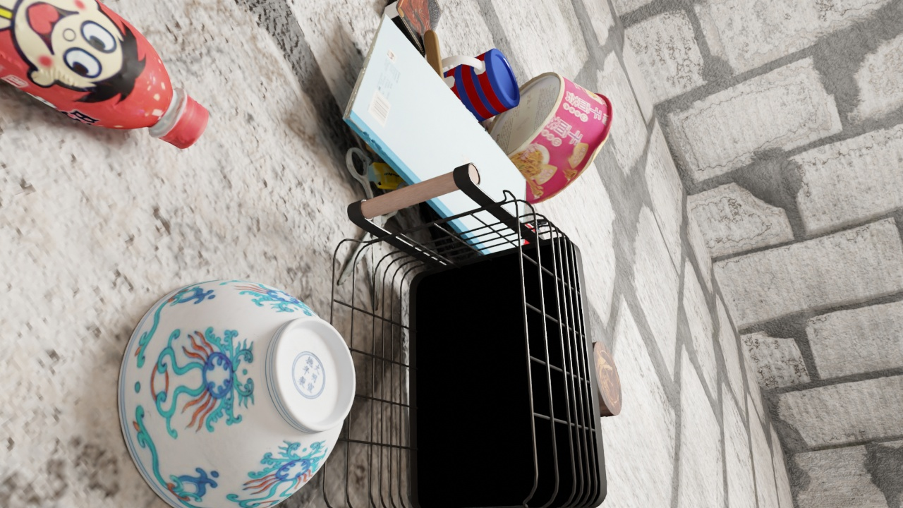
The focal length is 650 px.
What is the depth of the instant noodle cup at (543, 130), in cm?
84.0
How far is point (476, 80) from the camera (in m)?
0.751
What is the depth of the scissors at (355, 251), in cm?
58.2
